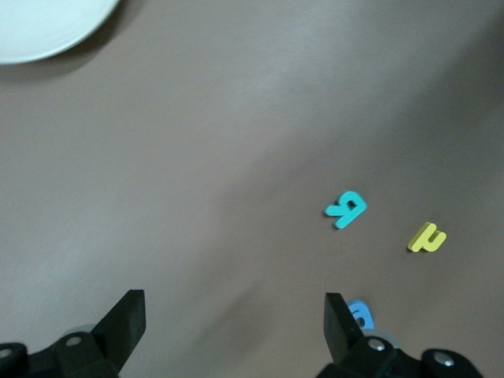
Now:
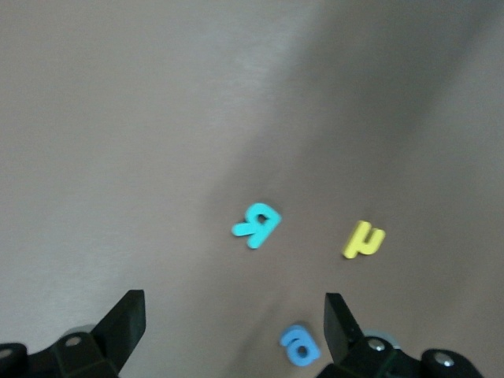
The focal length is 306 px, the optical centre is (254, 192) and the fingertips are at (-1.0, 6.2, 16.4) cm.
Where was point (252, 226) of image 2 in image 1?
[342, 209]
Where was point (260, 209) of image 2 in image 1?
[351, 196]
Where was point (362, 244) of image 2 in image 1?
[426, 242]
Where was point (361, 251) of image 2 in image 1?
[424, 248]
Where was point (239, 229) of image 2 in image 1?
[330, 210]
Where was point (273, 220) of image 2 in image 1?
[360, 206]
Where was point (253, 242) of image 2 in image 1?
[341, 223]
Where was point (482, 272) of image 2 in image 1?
out of view
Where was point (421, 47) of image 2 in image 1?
out of view
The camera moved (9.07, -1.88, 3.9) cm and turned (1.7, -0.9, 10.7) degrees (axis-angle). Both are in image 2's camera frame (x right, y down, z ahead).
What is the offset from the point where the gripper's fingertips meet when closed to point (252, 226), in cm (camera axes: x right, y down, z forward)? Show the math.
In image 1: (342, 209)
Lens distortion: small
With the camera's turn undone = (342, 209) rotated by (-1.7, 0.9, -10.7) degrees = (350, 201)
Disparity in x = 350 - 252 = 98 px
Pixels from centre = 350 - 254 = 96 px
Depth = (focal length × move right - pixels from centre × move ahead) / disparity = (306 × 9.07 - 96 × 3.9) / 98 = (2775.42 - 374.4) / 98 = 2401.02 / 98 = 24.5 cm
Right of the camera = (x - centre x) × depth / focal length = (252 - 254) × 24.5 / 306 = -0.2 cm
Down from the camera = (y - centre y) × depth / focal length = (226 - 192) × 24.5 / 306 = 2.7 cm
From the fingertips = (right, down, depth) - fingertips = (-0.2, 2.7, 24.5) - (-1.0, 6.2, 16.4) = (0.8, -3.5, 8.1) cm
Between the fingers? no
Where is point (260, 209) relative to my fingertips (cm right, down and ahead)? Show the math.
In image 1: (351, 196)
Lens distortion: small
With the camera's turn undone = (351, 196) rotated by (-1.7, 0.9, -10.7) degrees = (356, 186)
Disparity in x = 356 - 260 = 96 px
Pixels from centre = 356 - 254 = 102 px
Depth = (focal length × move right - pixels from centre × move ahead) / disparity = (306 × 9.07 - 102 × 3.9) / 96 = (2775.42 - 397.8) / 96 = 2377.62 / 96 = 24.8 cm
Right of the camera = (x - centre x) × depth / focal length = (260 - 254) × 24.8 / 306 = 0.5 cm
Down from the camera = (y - centre y) × depth / focal length = (209 - 192) × 24.8 / 306 = 1.4 cm
From the fingertips = (right, down, depth) - fingertips = (0.5, 1.4, 24.8) - (-1.0, 6.2, 16.4) = (1.5, -4.8, 8.4) cm
Between the fingers? no
